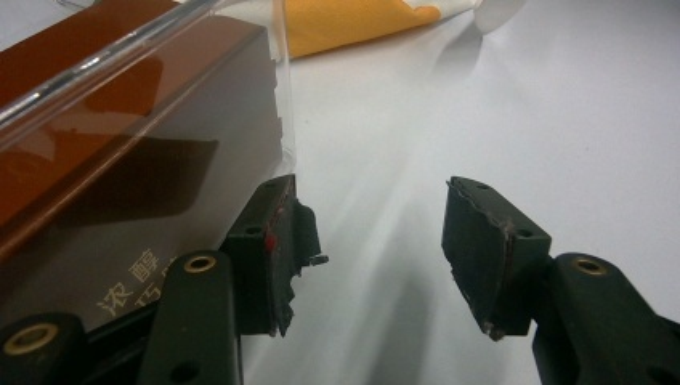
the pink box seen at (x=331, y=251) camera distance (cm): no pink box visible
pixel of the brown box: (x=121, y=161)
